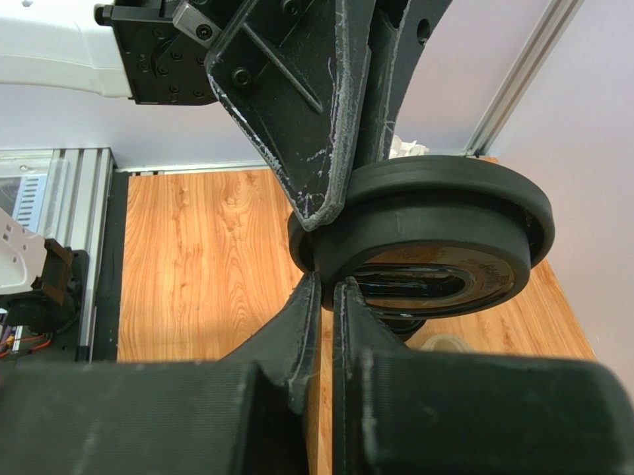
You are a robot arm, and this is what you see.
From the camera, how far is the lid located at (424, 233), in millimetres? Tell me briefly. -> Roughly 117mm.
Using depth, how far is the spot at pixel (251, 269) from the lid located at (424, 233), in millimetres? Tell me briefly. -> 570mm or so.
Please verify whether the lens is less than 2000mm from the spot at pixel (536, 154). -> Yes.
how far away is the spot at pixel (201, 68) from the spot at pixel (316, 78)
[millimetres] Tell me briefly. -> Roughly 137mm.
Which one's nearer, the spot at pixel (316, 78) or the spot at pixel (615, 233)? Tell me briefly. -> Should be the spot at pixel (316, 78).
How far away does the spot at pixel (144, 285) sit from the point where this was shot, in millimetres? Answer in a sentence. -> It's about 635mm away.
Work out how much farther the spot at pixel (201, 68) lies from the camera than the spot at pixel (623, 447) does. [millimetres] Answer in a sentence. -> My estimate is 211mm.
